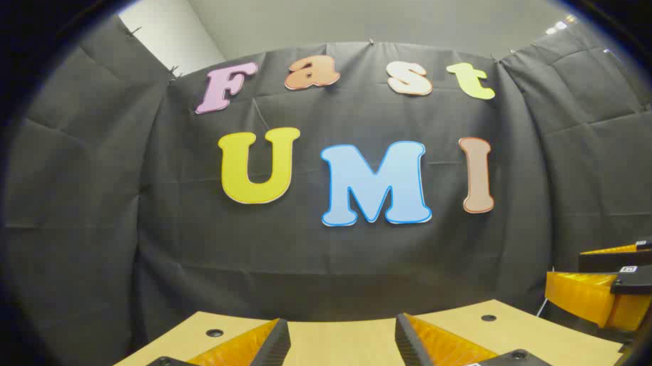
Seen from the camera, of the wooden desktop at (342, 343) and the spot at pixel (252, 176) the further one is the spot at pixel (252, 176).
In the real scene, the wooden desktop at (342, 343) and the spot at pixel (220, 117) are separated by 110 cm, point to point.
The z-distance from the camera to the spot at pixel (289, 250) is 78 cm.
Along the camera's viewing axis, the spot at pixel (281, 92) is 93 cm out.
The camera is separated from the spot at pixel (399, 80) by 91 cm.
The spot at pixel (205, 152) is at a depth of 89 cm.
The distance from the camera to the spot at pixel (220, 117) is 93 cm.
